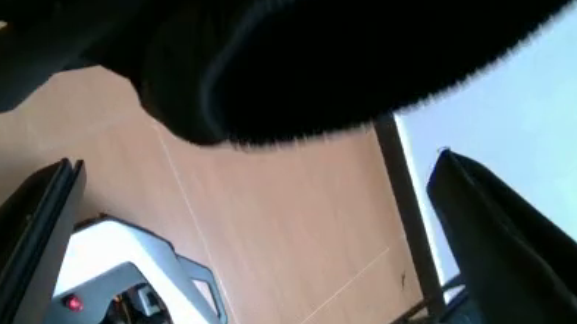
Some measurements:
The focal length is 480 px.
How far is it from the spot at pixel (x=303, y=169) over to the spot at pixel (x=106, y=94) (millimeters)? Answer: Approximately 677 millimeters.
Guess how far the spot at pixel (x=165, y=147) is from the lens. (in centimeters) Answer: Approximately 122.6 centimeters.
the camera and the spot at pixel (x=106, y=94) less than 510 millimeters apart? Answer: No.
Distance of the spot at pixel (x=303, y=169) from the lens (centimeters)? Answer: Approximately 156.1 centimeters.
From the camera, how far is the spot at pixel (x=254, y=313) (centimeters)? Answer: Approximately 139.2 centimeters.
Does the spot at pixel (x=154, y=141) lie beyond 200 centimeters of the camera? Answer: No.
